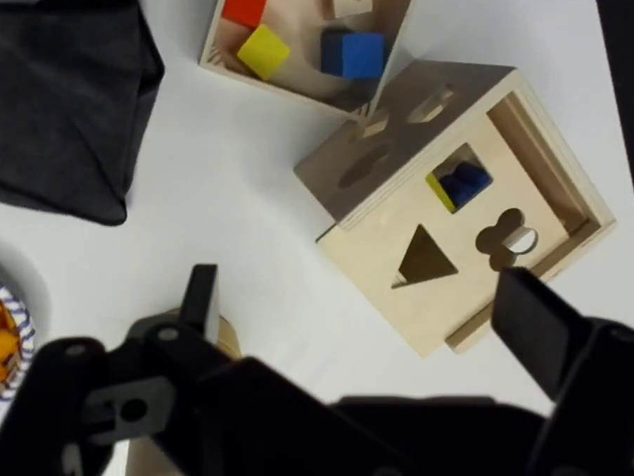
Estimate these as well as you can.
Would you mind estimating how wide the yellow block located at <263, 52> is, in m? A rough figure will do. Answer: 0.03 m
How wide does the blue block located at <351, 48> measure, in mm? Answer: 32 mm
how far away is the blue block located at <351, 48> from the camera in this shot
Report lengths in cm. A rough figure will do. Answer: 37 cm
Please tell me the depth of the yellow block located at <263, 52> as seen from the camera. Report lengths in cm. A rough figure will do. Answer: 39 cm
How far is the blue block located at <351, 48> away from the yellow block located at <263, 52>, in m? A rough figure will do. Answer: 0.07 m
